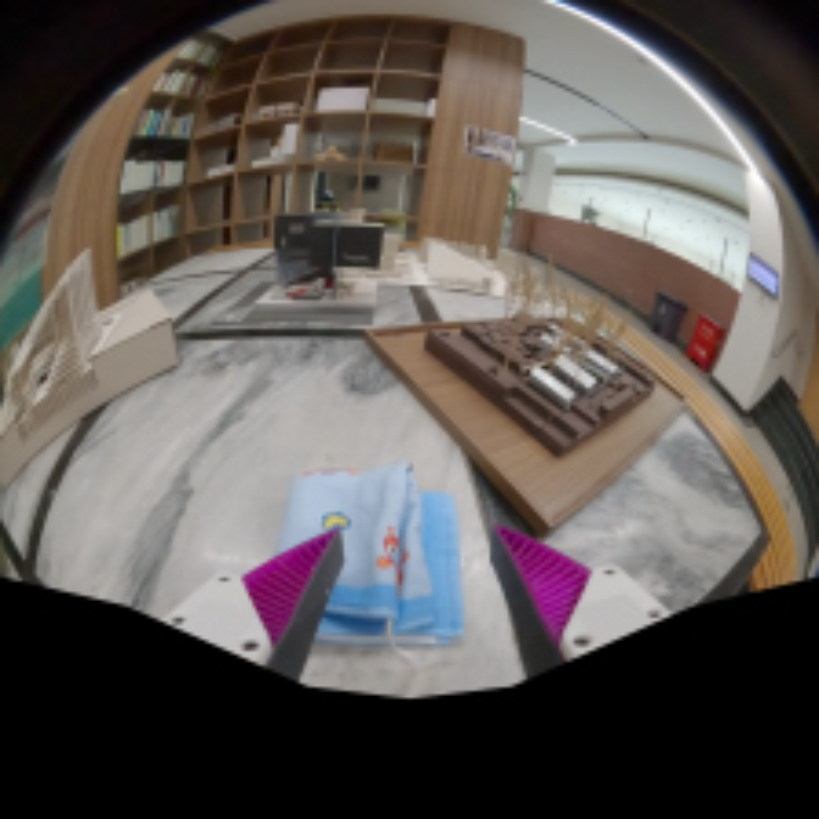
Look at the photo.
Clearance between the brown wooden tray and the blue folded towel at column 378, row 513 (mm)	101
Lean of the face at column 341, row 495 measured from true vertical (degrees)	83
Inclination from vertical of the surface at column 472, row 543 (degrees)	90
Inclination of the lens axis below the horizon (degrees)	37
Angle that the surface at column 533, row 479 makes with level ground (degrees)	0
